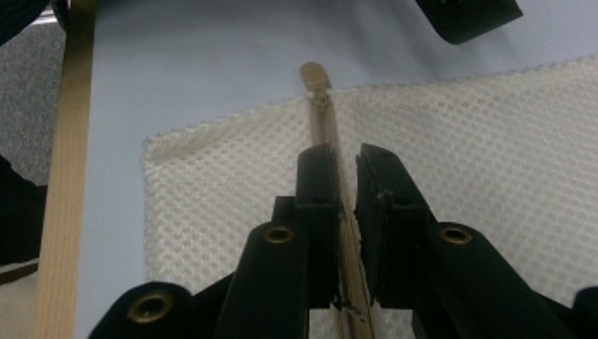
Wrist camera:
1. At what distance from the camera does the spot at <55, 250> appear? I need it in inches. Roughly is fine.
approximately 6 in
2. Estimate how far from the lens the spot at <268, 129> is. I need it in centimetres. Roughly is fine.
approximately 15 cm
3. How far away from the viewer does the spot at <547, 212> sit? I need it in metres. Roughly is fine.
approximately 0.14 m
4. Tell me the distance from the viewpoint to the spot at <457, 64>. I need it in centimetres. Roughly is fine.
approximately 17 cm
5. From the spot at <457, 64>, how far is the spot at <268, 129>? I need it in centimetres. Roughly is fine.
approximately 9 cm
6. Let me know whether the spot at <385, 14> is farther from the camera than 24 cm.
no
